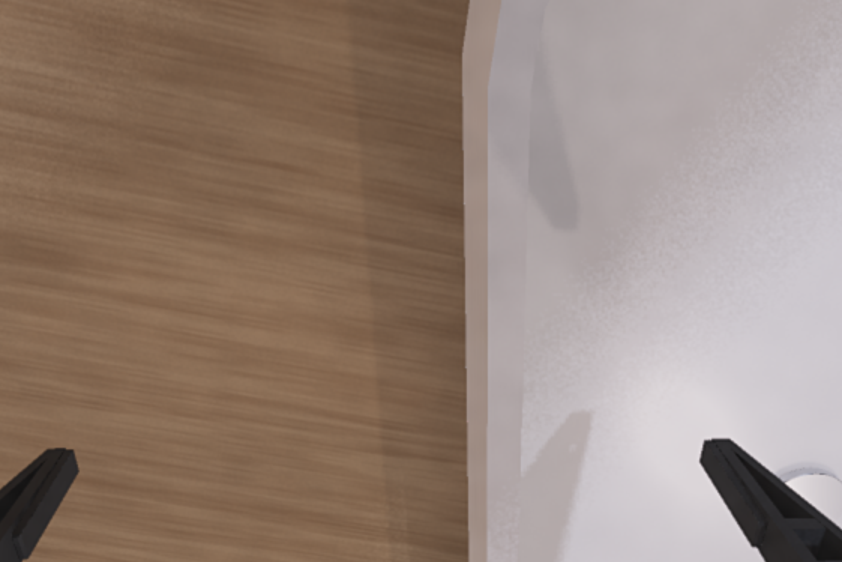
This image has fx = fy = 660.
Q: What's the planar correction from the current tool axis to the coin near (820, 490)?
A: Right by 98 mm; down by 37 mm
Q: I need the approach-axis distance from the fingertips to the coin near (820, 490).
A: Approximately 29 mm
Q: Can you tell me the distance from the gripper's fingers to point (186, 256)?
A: Approximately 57 mm
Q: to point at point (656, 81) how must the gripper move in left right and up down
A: Right by 47 mm; up by 54 mm
